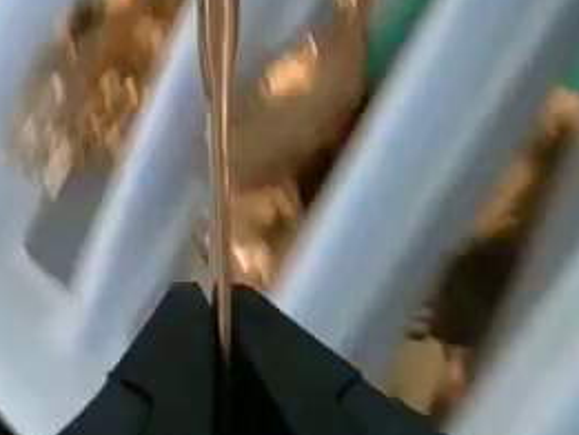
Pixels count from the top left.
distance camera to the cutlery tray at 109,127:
21.8cm
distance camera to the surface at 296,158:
18.9cm
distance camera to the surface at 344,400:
7.1cm
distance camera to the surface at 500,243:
18.2cm
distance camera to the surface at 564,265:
17.5cm
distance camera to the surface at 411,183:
18.1cm
